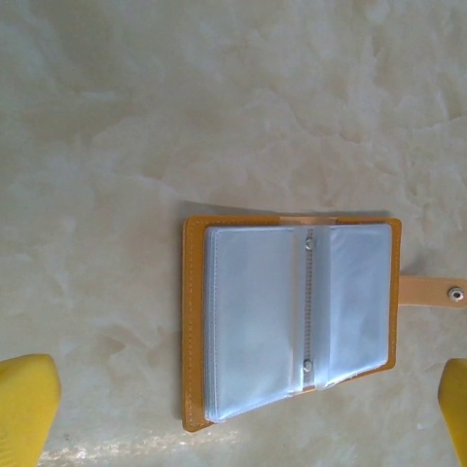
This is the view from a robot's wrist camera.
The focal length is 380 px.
Question: Should the hand be moved left or right to match up with the card holder at (292, 297)?
Answer: Right.

Question: Quick check: fingertips to the card holder at (292, 297), along the approach axis, how far? Report lengths in centimeters.
Answer: 10.5 centimeters.

